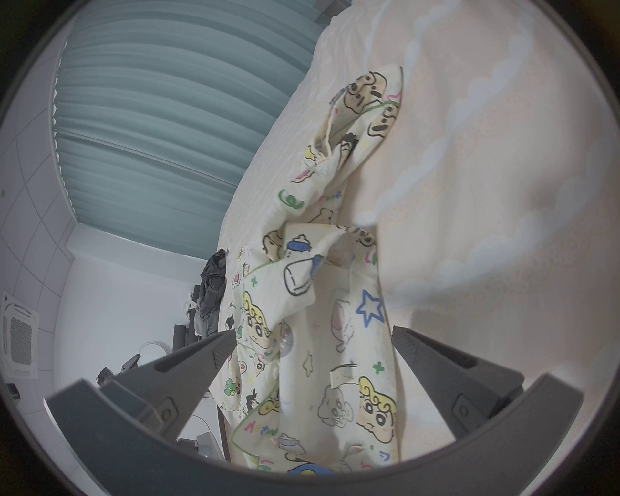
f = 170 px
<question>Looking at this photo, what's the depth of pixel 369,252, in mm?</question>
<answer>131</answer>
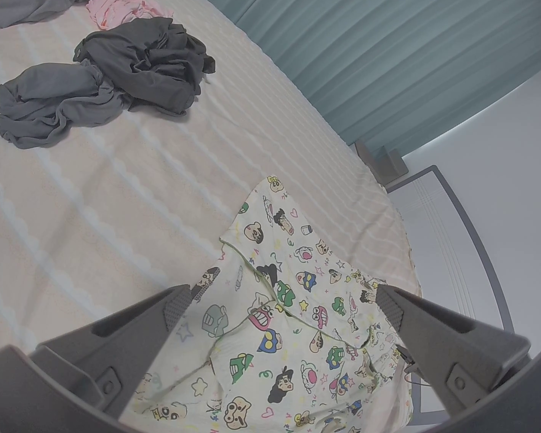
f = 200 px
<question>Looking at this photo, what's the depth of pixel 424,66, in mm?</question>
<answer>888</answer>
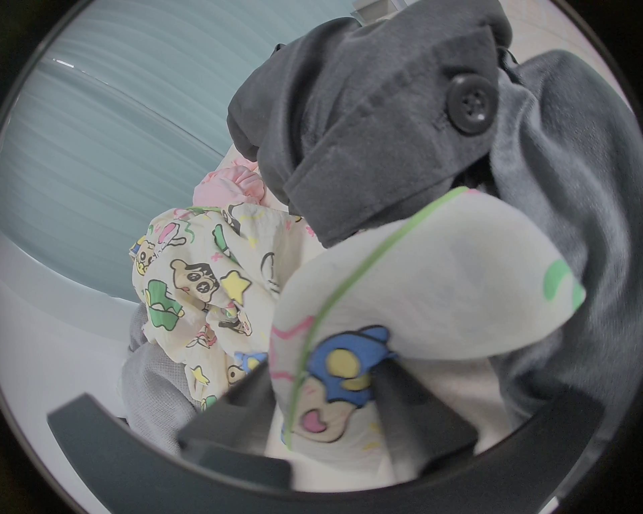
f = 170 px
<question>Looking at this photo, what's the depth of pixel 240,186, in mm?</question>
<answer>168</answer>
